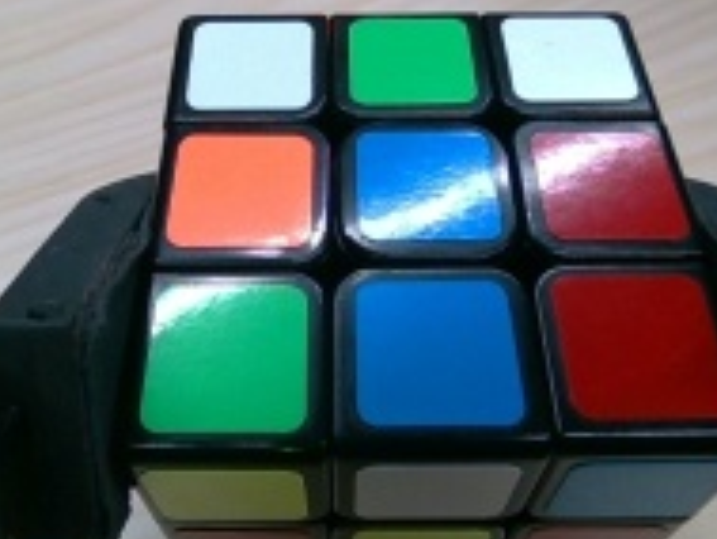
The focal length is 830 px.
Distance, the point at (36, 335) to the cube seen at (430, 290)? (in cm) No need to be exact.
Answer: 3 cm
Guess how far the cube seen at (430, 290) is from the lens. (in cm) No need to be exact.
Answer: 7 cm
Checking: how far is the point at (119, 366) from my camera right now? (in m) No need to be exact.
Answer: 0.07 m
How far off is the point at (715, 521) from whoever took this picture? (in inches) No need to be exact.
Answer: 6 in
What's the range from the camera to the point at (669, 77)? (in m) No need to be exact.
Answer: 0.23 m
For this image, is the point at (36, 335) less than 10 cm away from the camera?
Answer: yep
